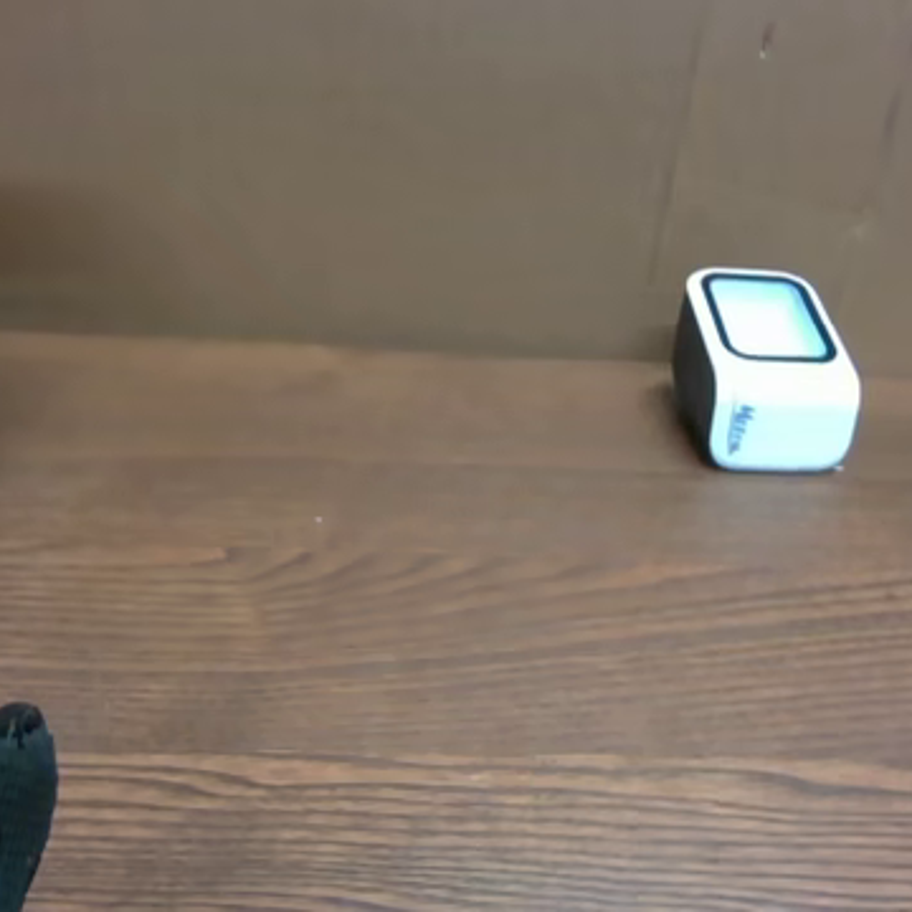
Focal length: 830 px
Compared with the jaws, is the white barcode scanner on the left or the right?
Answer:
right
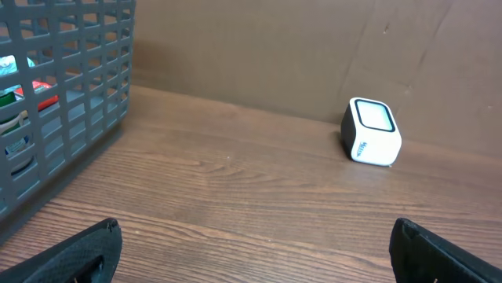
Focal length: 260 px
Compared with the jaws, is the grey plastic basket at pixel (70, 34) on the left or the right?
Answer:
left
